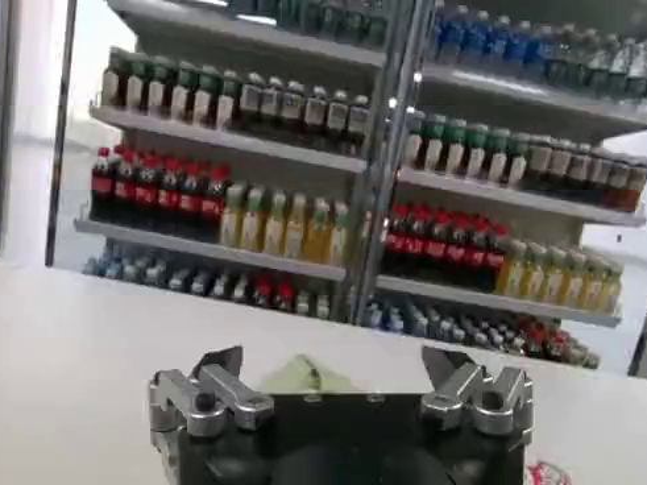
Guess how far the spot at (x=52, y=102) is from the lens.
191 centimetres
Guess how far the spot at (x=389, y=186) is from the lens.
133 centimetres
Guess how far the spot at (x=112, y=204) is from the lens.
139 centimetres
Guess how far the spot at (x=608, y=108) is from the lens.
150 centimetres
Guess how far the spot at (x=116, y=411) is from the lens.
38 centimetres
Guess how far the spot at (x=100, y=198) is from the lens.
138 centimetres
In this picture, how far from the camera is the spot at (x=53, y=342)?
48 centimetres
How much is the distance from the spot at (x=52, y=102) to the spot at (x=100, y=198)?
87 centimetres
